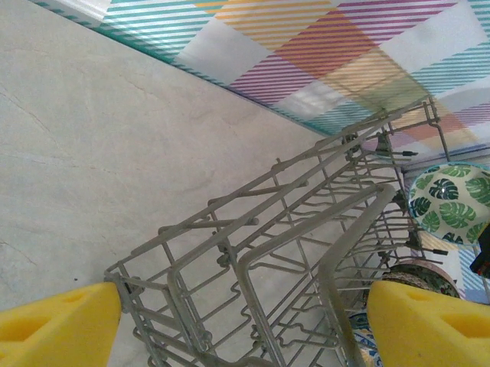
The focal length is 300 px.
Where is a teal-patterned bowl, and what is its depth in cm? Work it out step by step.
Position in the image: (449, 195)
Endpoints: (449, 164), (449, 241)
Size in the image = 241 − 164 = 77 px
True size ≈ 11.2 cm
Distance = focal length × true size / size in the image = 300 × 11.2 / 77 = 43.6 cm
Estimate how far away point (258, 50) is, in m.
0.358
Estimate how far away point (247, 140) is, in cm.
41.6
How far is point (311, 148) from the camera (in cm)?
51.5
